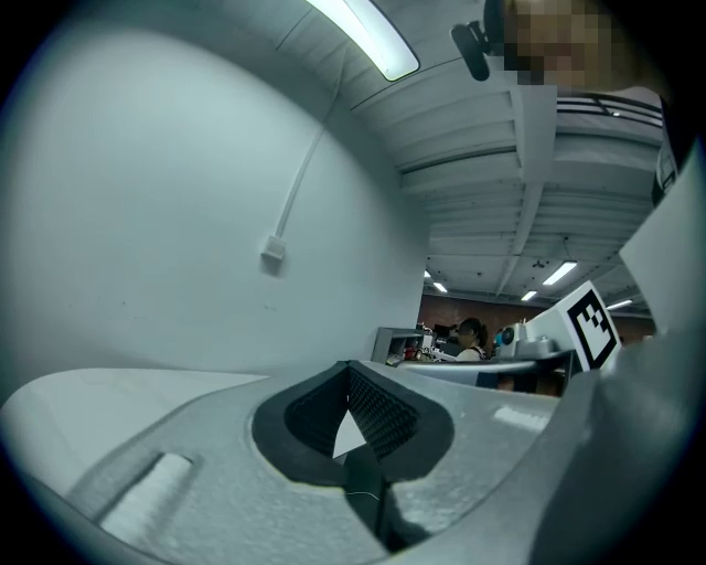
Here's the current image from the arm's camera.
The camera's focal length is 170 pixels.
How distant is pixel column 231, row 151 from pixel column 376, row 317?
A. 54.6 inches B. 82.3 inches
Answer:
A
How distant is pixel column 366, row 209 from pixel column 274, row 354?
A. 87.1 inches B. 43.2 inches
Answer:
B
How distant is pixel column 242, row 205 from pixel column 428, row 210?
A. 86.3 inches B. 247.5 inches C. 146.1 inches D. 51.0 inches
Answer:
A
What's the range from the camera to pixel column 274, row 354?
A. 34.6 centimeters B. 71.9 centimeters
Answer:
B
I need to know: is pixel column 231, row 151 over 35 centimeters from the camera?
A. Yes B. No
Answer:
A
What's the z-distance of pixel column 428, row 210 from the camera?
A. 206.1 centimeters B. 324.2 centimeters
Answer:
A
